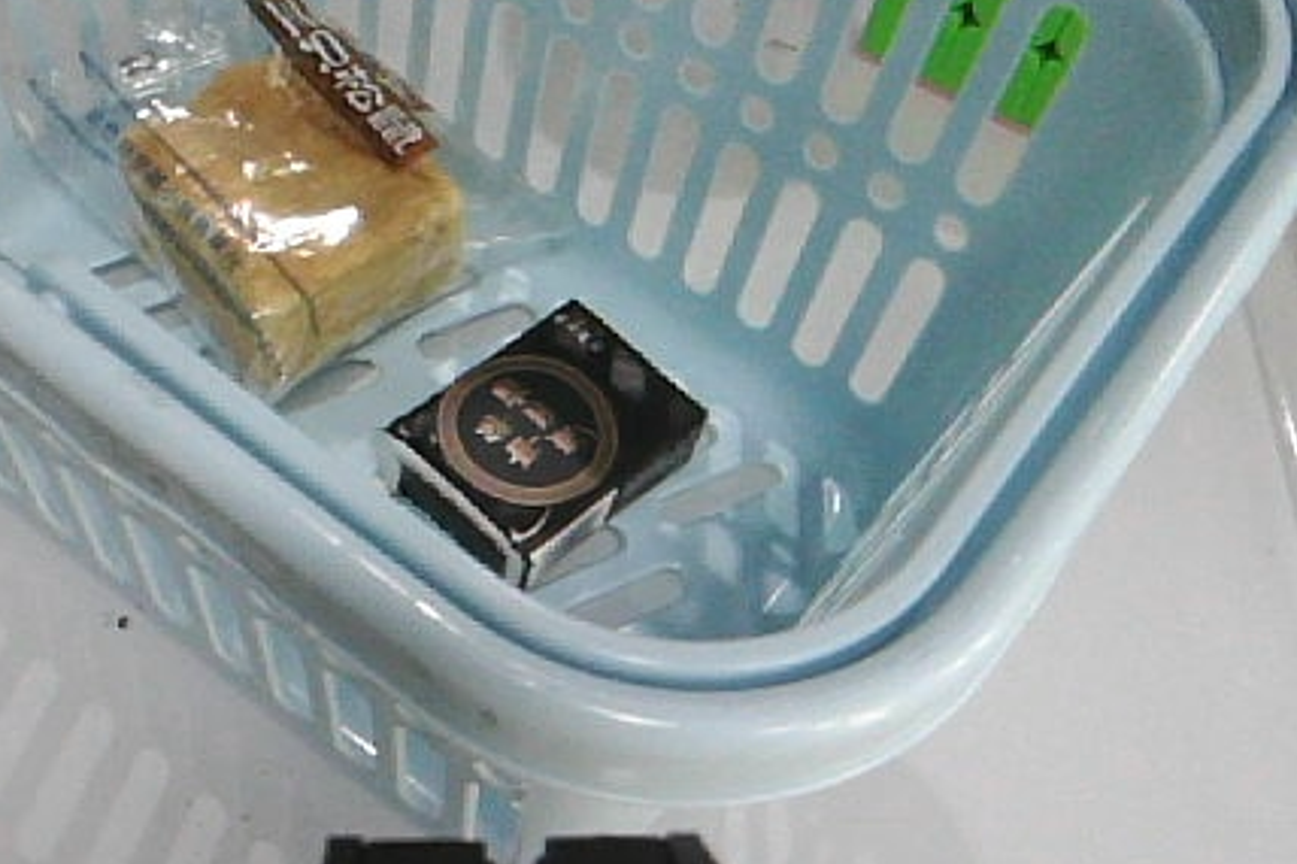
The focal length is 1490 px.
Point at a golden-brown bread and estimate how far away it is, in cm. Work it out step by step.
Pixel: (298, 237)
Endpoints: (216, 78), (372, 328)
Span in the image = √((372 - 216)² + (328 - 78)²) = 295 px
True span ≈ 8.2 cm
Distance from the camera = focal length × true span / span in the image = 1490 × 8.2 / 295 = 41.4 cm
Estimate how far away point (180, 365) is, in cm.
21.4
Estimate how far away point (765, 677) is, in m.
0.195
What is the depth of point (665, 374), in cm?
41.2
